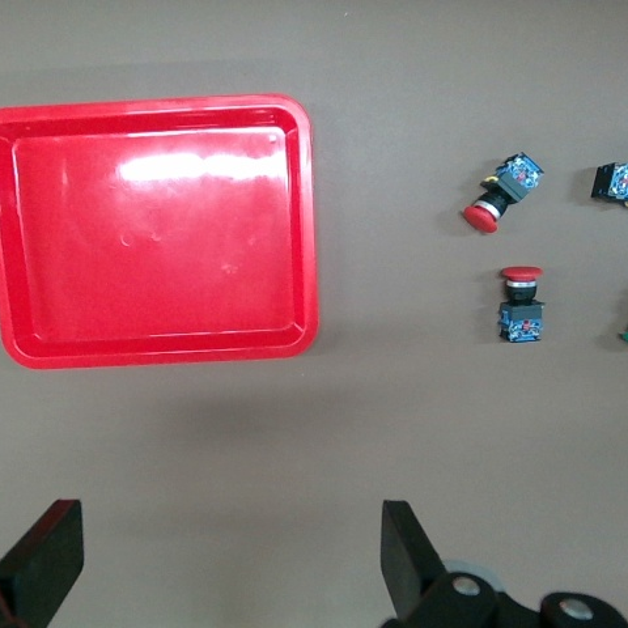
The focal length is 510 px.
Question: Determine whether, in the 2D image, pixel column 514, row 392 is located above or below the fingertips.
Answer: Above

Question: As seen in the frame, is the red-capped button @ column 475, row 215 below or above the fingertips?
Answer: Above

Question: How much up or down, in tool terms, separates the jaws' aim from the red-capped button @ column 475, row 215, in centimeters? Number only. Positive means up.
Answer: 13.7

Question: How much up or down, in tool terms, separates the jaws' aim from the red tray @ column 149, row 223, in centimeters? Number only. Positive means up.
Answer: 13.1

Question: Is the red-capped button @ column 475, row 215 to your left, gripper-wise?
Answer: No

